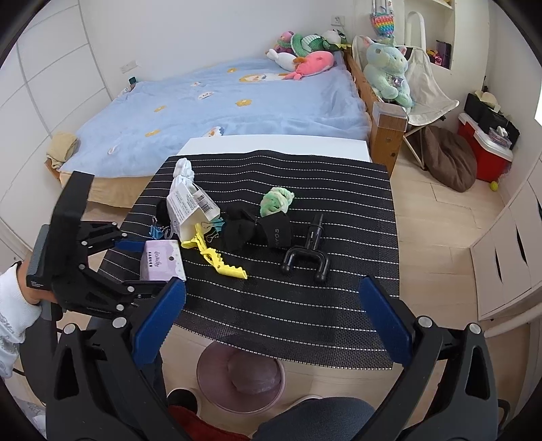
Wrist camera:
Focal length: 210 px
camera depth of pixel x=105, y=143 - 763 millimeters
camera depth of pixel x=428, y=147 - 883 millimeters
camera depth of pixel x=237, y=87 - 872 millimeters
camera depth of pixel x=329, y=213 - 260 millimeters
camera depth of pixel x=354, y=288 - 199 millimeters
